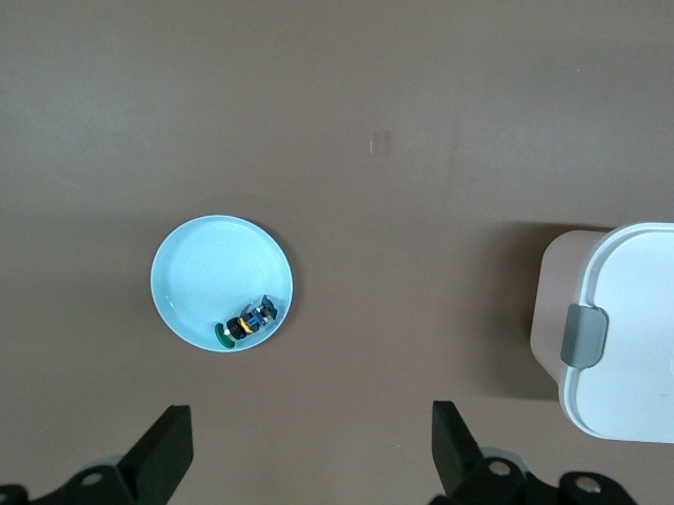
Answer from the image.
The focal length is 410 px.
The box located at <631, 337> is the target. Which way does the blue plate located at <200, 274> have to move in the image to reach it, right or left? Right
Looking at this image, if the gripper moves 7 inches forward, will the fingertips stop short of the blue plate located at <200, 274>? Yes
